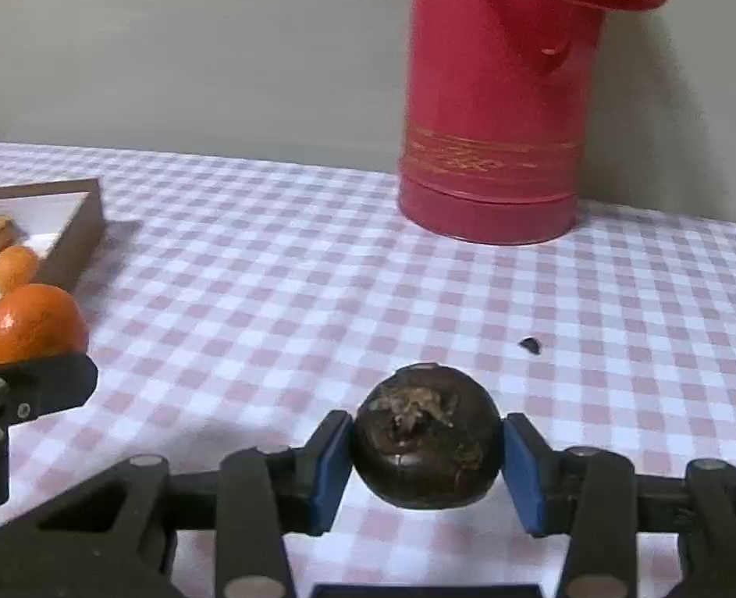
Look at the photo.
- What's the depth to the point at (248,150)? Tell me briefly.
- Depth: 24.8 in.
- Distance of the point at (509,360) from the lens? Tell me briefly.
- That's 12.4 in.
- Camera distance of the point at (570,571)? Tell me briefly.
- The point at (570,571) sits about 2.3 in away.
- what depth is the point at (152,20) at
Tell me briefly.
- Around 22.9 in.
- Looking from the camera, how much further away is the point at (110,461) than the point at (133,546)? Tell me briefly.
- 7.1 in farther.
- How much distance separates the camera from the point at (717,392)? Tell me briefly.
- Approximately 11.2 in.
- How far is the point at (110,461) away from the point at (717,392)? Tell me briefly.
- Best guess: 12.6 in.
